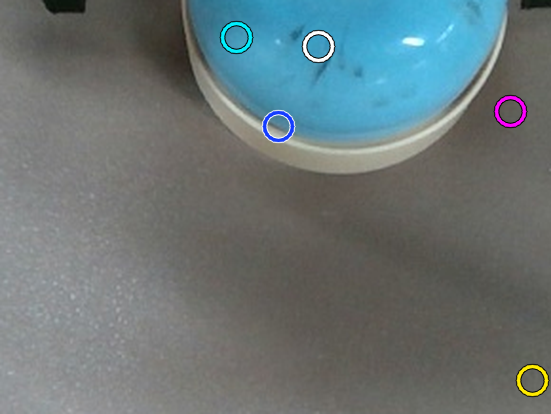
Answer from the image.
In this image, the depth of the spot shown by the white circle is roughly 0.121 metres.
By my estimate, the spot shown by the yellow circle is 0.144 metres from the camera.
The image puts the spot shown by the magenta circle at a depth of 0.155 metres.
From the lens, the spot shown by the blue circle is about 0.137 metres away.
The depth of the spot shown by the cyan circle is 0.126 metres.
